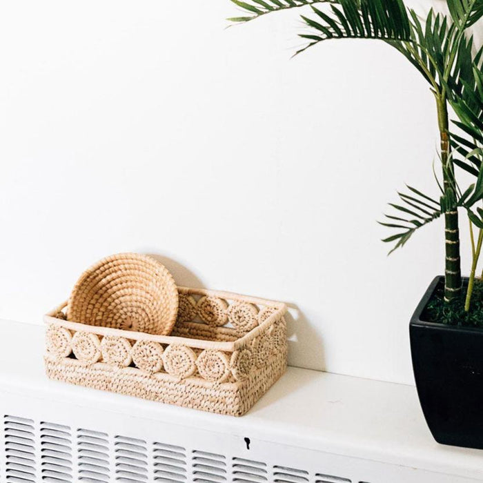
Estimate the distance between the camera and the round woven trivet located at x=126, y=294. Answer in meters. Just the number.
Answer: 2.10
Estimate the distance between the camera and the bamboo-like stem located at x=450, y=215. Answer in meters. Just the number.
Answer: 1.72
Estimate the distance between the camera and the rectangular woven basket located at x=181, y=359. Answer in meters. Just the number.
Answer: 1.90
Estimate the distance between the camera and point x=291, y=125. Answer in meters. Just the number.
Answer: 1.96
